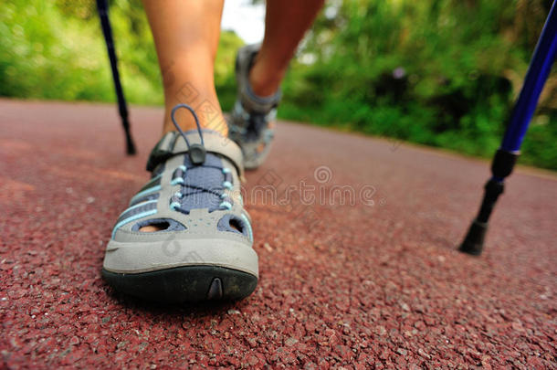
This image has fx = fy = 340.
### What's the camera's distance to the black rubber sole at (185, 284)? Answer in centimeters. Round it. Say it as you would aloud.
Twenty-two centimetres

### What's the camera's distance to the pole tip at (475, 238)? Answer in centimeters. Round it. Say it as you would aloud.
Thirty-eight centimetres

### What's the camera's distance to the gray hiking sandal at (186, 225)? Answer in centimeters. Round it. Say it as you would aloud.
Twenty-five centimetres

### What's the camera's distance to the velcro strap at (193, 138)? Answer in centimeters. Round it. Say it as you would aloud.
Thirty-one centimetres

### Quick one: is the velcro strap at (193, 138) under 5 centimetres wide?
Yes

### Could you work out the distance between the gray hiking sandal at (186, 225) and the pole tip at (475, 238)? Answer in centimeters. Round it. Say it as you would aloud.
Thirty-two centimetres

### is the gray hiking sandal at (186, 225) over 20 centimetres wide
No

